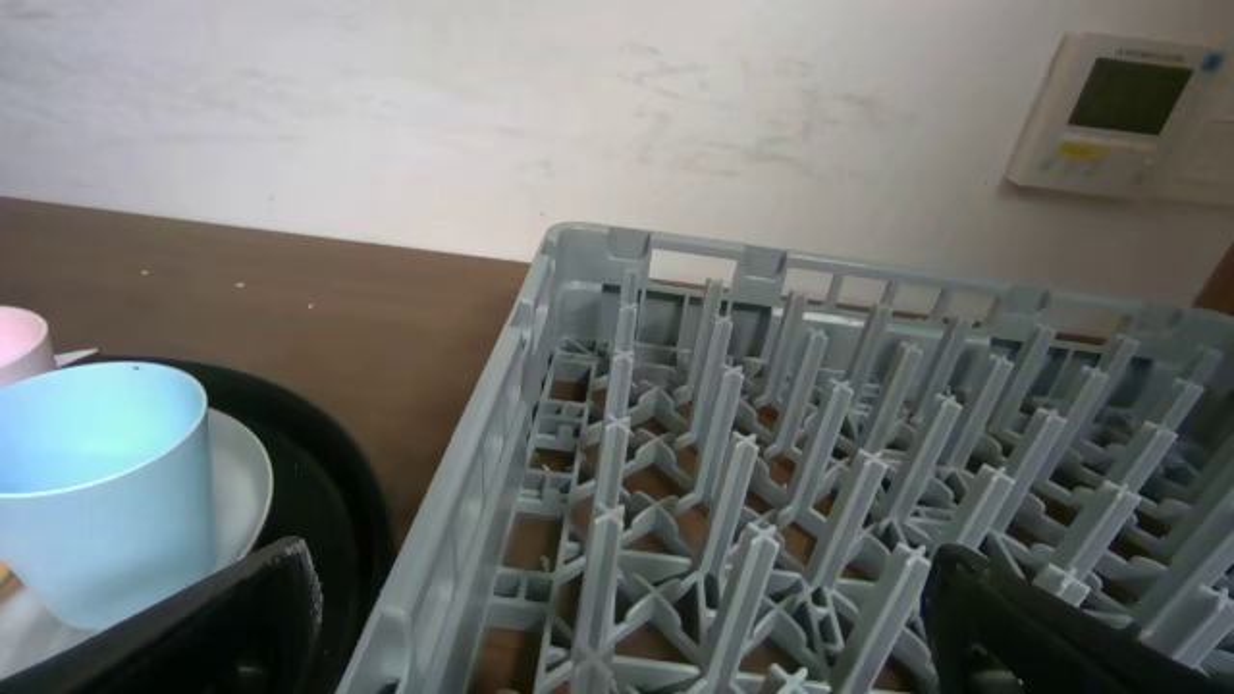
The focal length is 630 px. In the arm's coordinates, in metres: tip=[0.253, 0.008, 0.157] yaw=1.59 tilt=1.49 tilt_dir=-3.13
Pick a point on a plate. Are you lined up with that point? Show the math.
Plate: pixel (35, 637)
Going straight down, the gripper lands: below the picture
Gap right in the picture ≈ -0.205 m
Gap up in the picture ≈ 0.087 m
Picture right, in the arm's axes = (cos(yaw), sin(yaw)) = (cos(1.59), sin(1.59)) = (-0.019, 1.000)
Picture up, in the arm's axes = (-sin(yaw), cos(yaw)) = (-1.000, -0.019)
Move = gap right * picture right + gap up * picture up = -0.205 * (-0.019, 1.000) + 0.087 * (-1.000, -0.019) = (-0.083, -0.207) m
Goal = tip + move = (0.253, 0.008) + (-0.083, -0.207) = (0.170, -0.199) m
Length of the move = sqrt((-0.083)^2 + (-0.207)^2) = 0.223 m
Lined up (within 0.02 m)? 0.223 >= 0.02, so no
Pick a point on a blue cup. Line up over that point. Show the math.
Blue cup: pixel (105, 436)
Going straight down, the gripper lands: below the picture
Gap right in the picture ≈ -0.198 m
Gap up in the picture ≈ 0.137 m
Picture right, in the arm's axes = (cos(yaw), sin(yaw)) = (cos(1.59), sin(1.59)) = (-0.019, 1.000)
Picture up, in the arm's axes = (-sin(yaw), cos(yaw)) = (-1.000, -0.019)
Move = gap right * picture right + gap up * picture up = -0.198 * (-0.019, 1.000) + 0.137 * (-1.000, -0.019) = (-0.133, -0.201) m
Goal = tip + move = (0.253, 0.008) + (-0.133, -0.201) = (0.120, -0.193) m
Length of the move = sqrt((-0.133)^2 + (-0.201)^2) = 0.241 m
Already lined up (within 0.02 m)? 0.241 >= 0.02, so no
